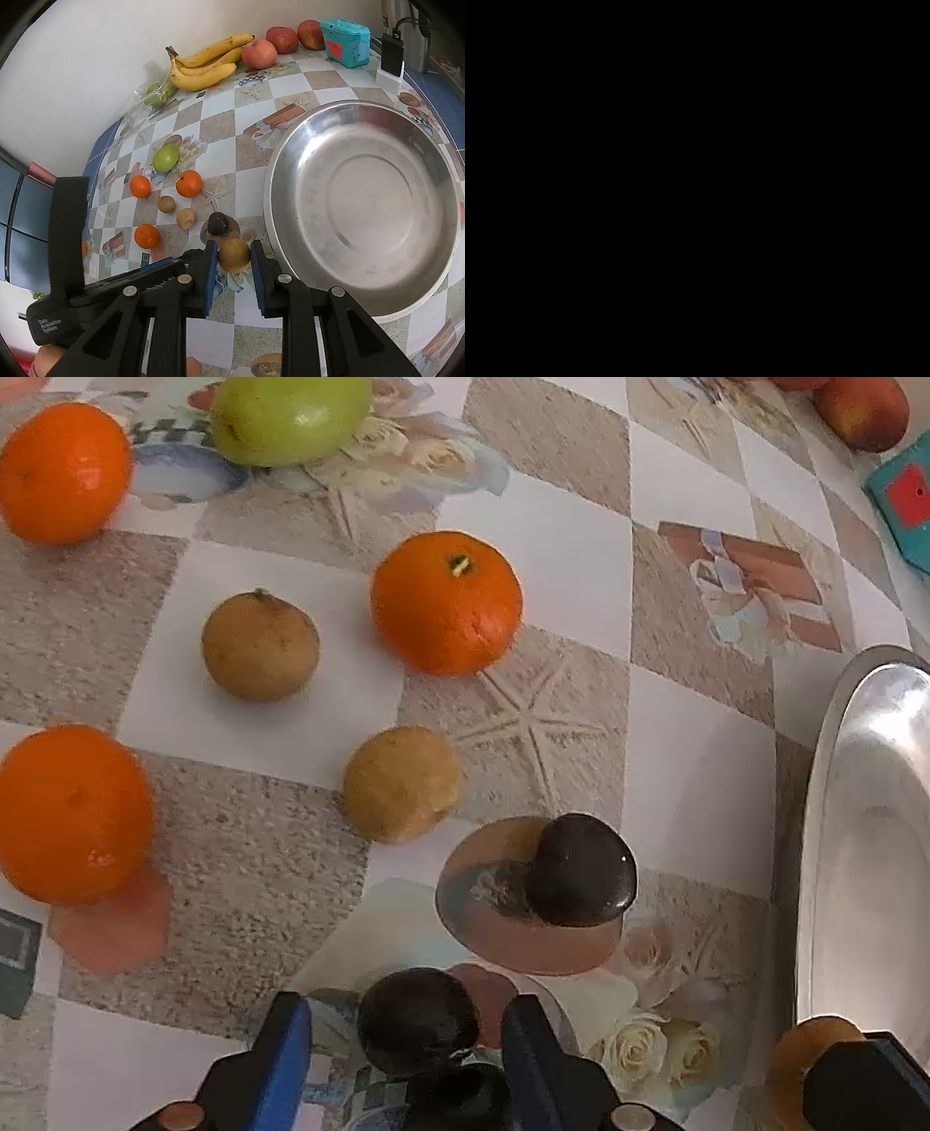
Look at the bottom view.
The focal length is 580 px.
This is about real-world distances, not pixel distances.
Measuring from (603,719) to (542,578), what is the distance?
47 mm

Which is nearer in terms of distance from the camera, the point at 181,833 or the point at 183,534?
the point at 181,833

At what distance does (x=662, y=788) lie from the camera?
168mm

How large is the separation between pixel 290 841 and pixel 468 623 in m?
0.06

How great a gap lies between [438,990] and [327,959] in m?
0.03

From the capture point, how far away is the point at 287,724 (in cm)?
13.6

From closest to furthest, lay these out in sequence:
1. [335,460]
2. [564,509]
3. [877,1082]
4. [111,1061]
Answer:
[877,1082] → [111,1061] → [335,460] → [564,509]

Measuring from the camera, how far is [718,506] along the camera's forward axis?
0.716ft

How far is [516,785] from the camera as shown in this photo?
0.496 feet

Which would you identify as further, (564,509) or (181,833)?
(564,509)

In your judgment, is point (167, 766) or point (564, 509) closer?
point (167, 766)

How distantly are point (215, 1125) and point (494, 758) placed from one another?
0.11 metres

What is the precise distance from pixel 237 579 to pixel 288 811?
0.07 metres

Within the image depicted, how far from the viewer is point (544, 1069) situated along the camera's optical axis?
0.09m

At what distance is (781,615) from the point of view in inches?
8.39

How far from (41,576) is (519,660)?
0.452ft

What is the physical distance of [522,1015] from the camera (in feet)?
0.34

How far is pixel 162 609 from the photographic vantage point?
13.4cm

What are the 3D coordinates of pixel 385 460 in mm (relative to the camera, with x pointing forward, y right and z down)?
(169, -22, -96)

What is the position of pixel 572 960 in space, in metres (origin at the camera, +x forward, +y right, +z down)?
(0.144, 0.029, 0.053)

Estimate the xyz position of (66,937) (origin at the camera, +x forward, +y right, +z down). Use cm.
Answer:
(10.4, -9.0, 3.9)

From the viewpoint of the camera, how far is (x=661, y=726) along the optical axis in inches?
6.85

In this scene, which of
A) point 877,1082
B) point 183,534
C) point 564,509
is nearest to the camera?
point 877,1082
